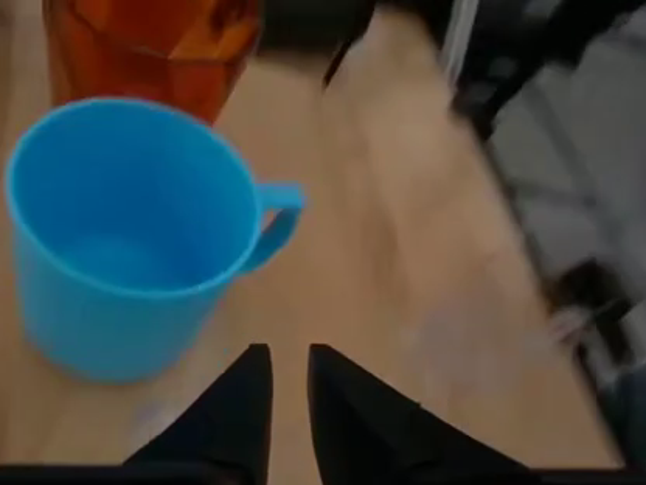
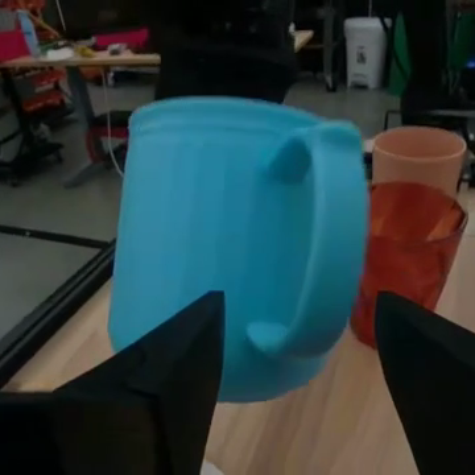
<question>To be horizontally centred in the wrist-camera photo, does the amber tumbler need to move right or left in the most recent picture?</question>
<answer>left</answer>
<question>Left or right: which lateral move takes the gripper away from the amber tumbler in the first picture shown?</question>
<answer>right</answer>
